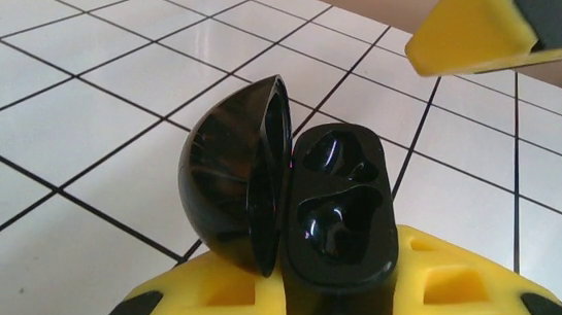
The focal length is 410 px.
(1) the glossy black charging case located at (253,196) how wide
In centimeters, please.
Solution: 4.4 centimeters
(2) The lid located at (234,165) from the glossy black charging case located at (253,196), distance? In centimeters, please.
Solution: 0.6 centimeters
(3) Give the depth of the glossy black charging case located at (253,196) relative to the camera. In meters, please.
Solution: 0.063 meters
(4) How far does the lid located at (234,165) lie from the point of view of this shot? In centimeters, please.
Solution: 6.5 centimeters
